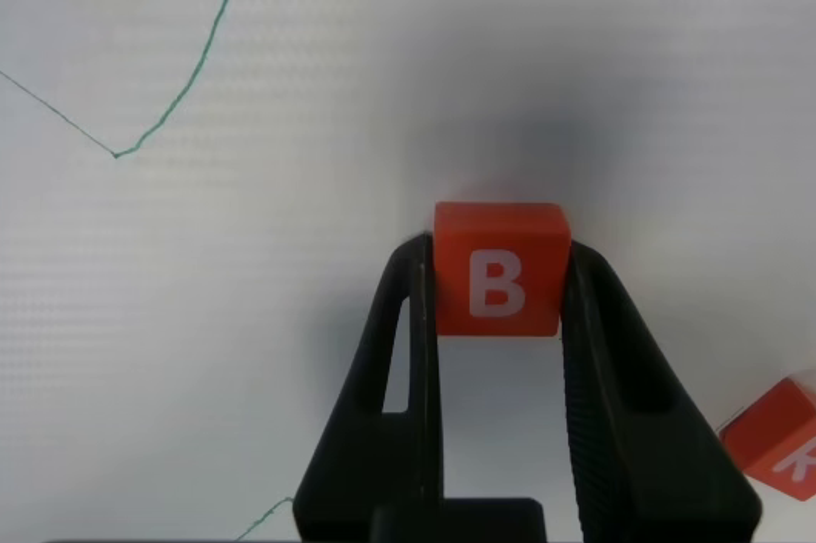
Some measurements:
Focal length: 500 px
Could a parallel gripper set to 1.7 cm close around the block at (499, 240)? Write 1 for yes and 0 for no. 0
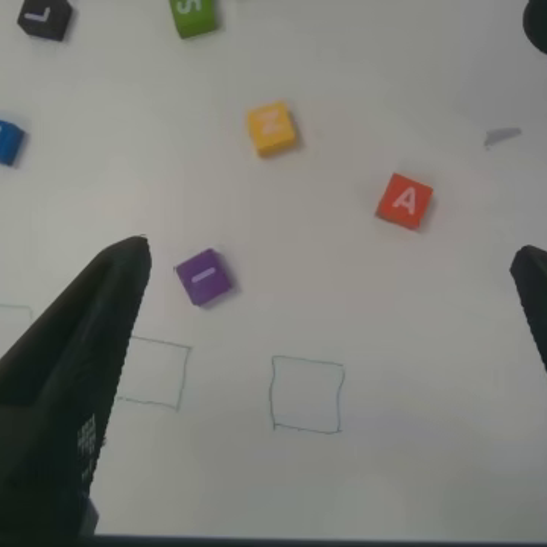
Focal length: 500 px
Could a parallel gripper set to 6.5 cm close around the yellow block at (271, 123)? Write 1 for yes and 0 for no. 1
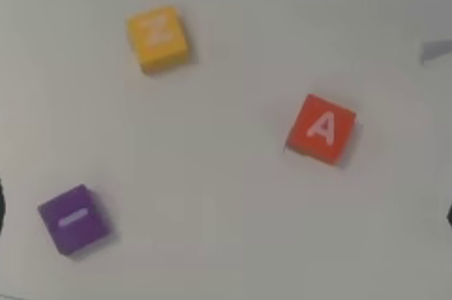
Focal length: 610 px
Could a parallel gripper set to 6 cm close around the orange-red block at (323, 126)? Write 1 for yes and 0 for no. 1
